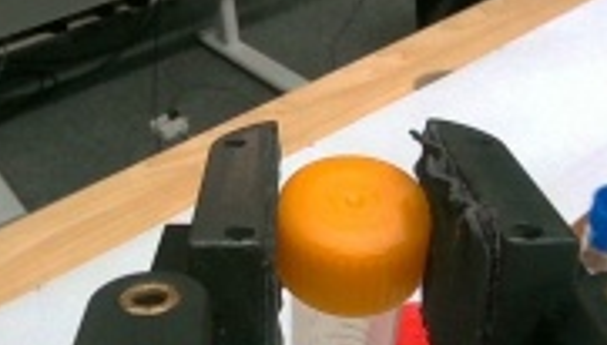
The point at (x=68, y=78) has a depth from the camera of 1998 mm.
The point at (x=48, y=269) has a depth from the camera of 444 mm.
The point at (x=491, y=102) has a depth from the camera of 530 mm.
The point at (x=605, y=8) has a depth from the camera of 642 mm.
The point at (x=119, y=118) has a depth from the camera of 1801 mm.
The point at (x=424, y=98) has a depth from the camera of 540 mm.
